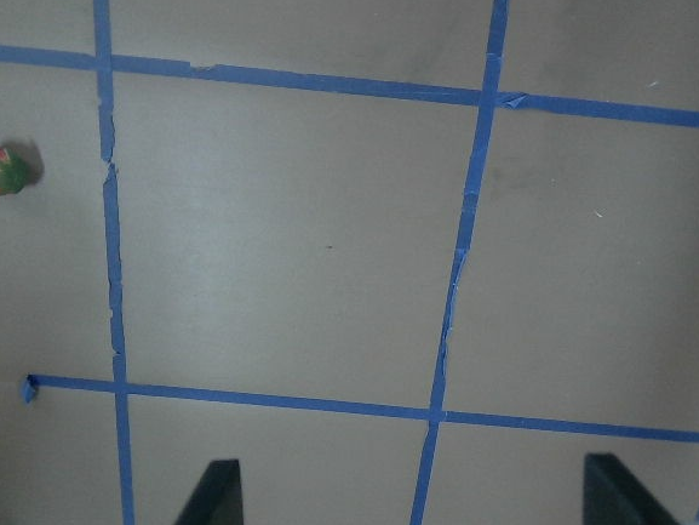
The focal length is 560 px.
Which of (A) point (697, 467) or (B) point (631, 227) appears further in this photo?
(A) point (697, 467)

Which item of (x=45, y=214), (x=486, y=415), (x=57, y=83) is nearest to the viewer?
(x=57, y=83)

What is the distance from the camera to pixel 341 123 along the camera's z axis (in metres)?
0.363

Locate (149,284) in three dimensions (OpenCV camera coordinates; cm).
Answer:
(-14.2, 1.6, 40.5)

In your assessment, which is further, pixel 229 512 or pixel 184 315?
pixel 184 315

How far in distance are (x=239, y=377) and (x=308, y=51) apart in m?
0.238

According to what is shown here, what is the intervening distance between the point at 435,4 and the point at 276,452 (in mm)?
345

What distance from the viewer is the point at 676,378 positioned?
0.414 meters

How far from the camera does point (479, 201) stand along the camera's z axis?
376mm

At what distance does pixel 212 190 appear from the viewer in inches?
15.00

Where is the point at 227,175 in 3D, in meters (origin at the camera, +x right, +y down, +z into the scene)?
(-0.081, -0.058, 0.377)

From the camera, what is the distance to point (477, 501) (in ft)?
1.505

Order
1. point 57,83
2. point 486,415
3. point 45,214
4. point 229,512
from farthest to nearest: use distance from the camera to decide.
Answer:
1. point 486,415
2. point 45,214
3. point 57,83
4. point 229,512

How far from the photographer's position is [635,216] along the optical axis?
37.5cm

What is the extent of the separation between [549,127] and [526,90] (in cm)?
2.9

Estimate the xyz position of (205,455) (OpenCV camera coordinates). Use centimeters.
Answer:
(-11.6, 15.5, 45.3)

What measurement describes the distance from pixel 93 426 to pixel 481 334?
12.21 inches

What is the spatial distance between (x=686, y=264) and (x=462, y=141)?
0.596 ft

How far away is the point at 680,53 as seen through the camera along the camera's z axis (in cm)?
34.0

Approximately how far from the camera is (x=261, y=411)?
0.438m

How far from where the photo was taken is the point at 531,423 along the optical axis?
1.416ft

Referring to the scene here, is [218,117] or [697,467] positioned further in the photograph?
[697,467]

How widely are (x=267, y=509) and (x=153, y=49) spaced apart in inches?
14.24
